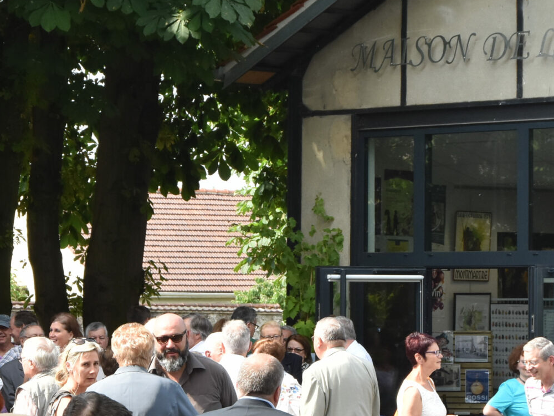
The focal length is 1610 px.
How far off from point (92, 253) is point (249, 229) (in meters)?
1.95

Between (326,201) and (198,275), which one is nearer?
(326,201)

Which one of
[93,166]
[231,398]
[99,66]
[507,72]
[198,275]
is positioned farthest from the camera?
[198,275]

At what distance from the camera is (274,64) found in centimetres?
1716

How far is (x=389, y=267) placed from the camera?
16.4 metres

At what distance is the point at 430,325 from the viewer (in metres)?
16.1

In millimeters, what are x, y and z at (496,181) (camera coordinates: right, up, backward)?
(2116, 254, -15606)

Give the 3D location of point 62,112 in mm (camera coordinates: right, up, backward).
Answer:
(-2472, 1097, -18603)

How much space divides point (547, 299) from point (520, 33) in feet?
8.32

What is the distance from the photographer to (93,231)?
65.4 ft

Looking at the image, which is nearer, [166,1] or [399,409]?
[399,409]

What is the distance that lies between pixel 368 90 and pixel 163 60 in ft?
7.36

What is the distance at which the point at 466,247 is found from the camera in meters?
15.9

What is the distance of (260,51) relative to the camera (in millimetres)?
16656

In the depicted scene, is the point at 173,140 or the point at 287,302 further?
the point at 173,140

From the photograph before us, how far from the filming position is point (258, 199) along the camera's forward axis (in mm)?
23936

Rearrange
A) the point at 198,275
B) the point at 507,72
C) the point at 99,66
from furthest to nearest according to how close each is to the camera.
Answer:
the point at 198,275 > the point at 99,66 > the point at 507,72

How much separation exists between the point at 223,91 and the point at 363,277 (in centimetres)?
494

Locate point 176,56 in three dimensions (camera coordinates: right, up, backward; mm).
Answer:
(-1058, 1588, -16960)

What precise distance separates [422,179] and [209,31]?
2.59 metres

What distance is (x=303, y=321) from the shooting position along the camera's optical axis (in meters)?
16.8

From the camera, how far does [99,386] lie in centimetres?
841

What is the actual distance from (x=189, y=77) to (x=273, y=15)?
2901 millimetres
